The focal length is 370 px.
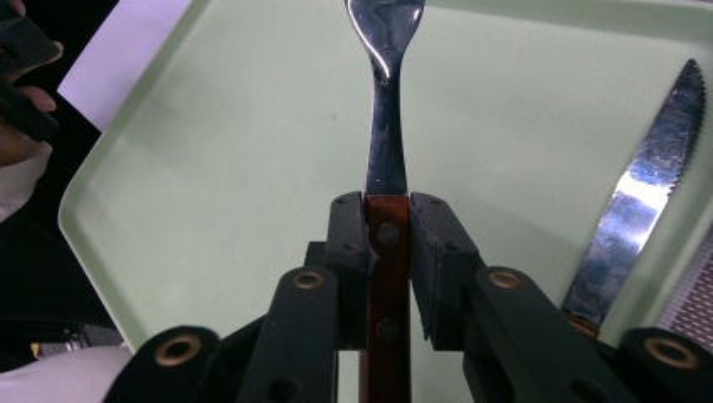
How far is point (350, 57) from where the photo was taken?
0.738 feet

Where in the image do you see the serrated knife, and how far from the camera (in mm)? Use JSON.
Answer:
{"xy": [639, 219], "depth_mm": 126}

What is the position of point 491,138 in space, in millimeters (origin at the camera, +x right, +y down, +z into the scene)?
(61, -28, 164)

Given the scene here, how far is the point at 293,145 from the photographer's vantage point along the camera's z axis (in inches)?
8.75

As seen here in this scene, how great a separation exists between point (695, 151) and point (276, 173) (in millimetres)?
190

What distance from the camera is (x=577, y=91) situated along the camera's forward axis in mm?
153

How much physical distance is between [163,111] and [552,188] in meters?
0.297

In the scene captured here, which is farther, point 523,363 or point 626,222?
point 626,222

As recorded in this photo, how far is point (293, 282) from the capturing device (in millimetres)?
69

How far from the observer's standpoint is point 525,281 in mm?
69

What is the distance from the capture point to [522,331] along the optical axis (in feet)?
0.181

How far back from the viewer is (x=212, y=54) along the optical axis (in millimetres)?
307

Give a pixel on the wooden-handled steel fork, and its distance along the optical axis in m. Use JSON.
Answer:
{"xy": [385, 126], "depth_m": 0.102}

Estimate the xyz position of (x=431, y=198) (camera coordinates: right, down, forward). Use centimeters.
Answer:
(2.0, 0.0, 9.8)

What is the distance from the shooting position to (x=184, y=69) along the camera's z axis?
0.316 metres

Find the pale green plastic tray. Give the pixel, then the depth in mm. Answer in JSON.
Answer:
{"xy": [209, 168], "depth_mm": 253}

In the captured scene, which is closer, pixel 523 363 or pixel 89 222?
pixel 523 363

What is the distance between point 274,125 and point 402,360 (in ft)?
0.606

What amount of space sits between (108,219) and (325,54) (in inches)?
8.40

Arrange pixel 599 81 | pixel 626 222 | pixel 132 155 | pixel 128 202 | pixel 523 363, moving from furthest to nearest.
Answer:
pixel 132 155, pixel 128 202, pixel 599 81, pixel 626 222, pixel 523 363
